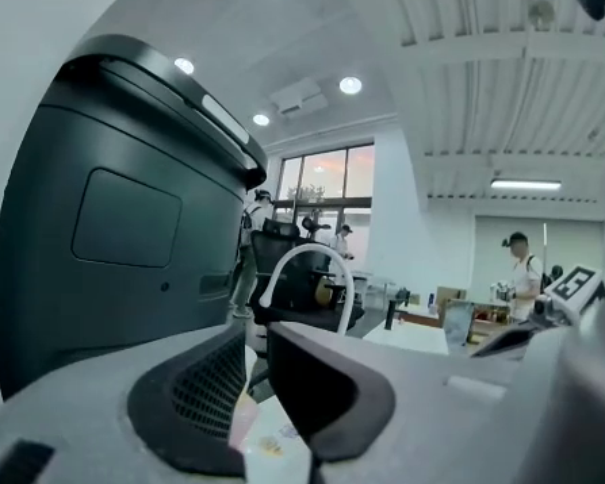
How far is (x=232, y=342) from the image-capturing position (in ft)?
0.29

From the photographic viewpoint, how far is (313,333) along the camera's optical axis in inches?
3.88

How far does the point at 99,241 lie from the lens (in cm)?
18.1

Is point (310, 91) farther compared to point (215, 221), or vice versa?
point (310, 91)

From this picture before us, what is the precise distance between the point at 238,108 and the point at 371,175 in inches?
178.54

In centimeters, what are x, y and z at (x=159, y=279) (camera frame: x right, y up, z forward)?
(-22.7, -6.6, 27.5)

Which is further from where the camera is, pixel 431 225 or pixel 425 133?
pixel 431 225

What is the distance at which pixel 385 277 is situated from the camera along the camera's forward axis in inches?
184.43

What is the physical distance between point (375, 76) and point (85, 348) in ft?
19.36

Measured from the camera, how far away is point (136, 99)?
0.18 m

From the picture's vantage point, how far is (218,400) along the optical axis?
8.0 cm

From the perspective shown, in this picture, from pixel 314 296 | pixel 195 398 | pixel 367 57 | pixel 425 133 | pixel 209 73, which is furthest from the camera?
pixel 209 73

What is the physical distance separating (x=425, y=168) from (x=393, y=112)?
3.06 meters

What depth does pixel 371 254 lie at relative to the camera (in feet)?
16.29

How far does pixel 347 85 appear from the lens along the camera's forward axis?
13.948 ft

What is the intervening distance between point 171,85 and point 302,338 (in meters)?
0.31

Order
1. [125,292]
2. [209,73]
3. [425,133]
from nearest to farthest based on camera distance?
[125,292]
[425,133]
[209,73]

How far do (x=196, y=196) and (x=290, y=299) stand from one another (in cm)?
133.5

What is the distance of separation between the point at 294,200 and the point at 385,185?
311.2cm

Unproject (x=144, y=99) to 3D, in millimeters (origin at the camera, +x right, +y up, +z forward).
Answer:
(-222, 209, 196)

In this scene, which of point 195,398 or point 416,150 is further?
point 416,150

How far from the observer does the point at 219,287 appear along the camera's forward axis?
17.39 inches

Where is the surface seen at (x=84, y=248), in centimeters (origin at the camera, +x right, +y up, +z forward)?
(-26.4, -1.5, 16.4)
